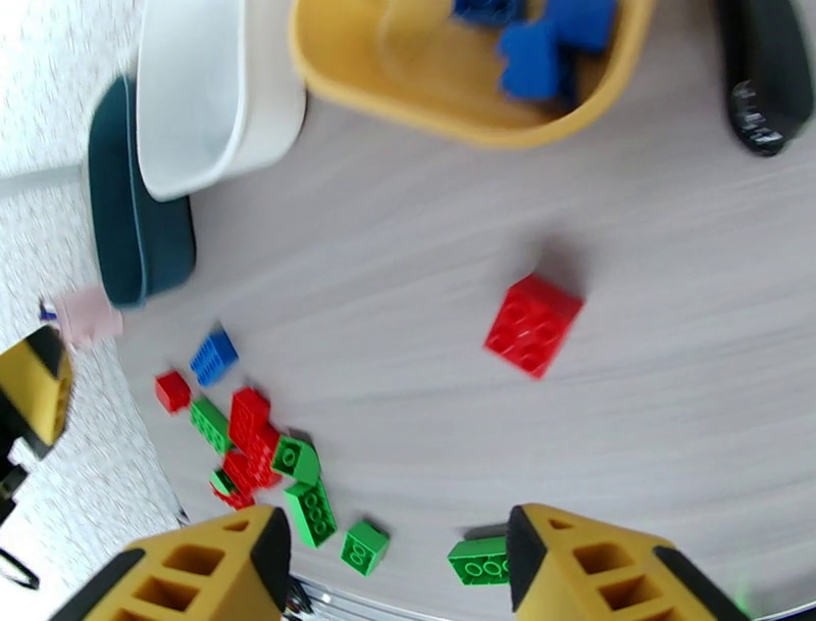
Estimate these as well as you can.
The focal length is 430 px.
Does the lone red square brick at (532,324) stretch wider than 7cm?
no
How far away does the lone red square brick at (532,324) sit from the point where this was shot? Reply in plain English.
The z-distance from the camera to the lone red square brick at (532,324) is 17.7cm.
